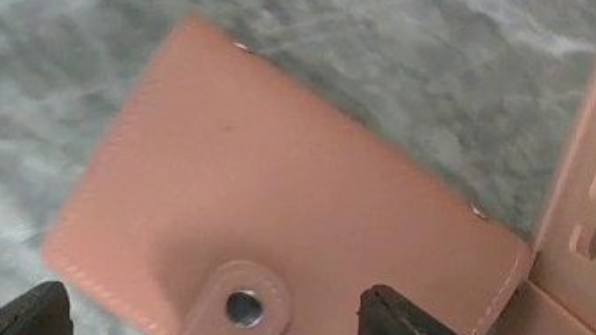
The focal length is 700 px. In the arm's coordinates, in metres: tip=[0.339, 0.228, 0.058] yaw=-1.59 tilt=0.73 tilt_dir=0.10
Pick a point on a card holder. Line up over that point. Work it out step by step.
Card holder: at (232, 216)
Spot straight below the gripper: (236, 266)
Error right in the image: about -0.001 m
Error up in the image: about 0.011 m
Image right, in the arm's axes = (cos(yaw), sin(yaw)) = (cos(-1.59), sin(-1.59)) = (-0.019, -1.000)
Image up, in the arm's axes = (-sin(yaw), cos(yaw)) = (1.000, -0.019)
Move = error right * image right + error up * image up = -0.001 * (-0.019, -1.000) + 0.011 * (1.000, -0.019) = (0.011, 0.001) m
Target = tip + move = (0.339, 0.228) + (0.011, 0.001) = (0.350, 0.229) m
Length of the move = sqrt(0.011^2 + 0.001^2) = 0.011 m
Lined up to begin with (within 0.02 m)? 0.011 < 0.02, so yes
